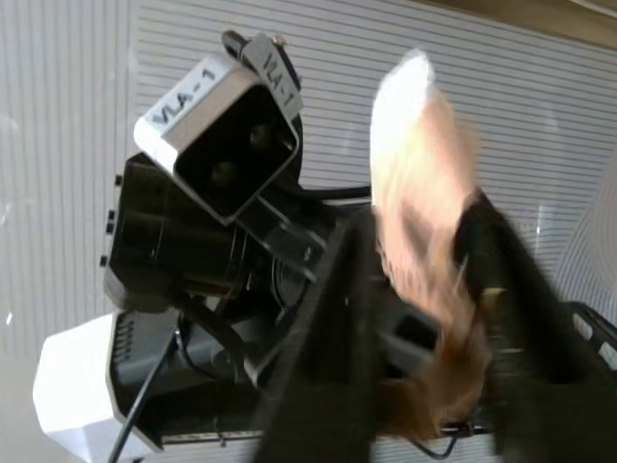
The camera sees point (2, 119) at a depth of 65 cm.
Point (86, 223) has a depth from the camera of 72 cm.
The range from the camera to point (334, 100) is 70 cm.
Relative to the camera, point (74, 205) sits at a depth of 71 cm.
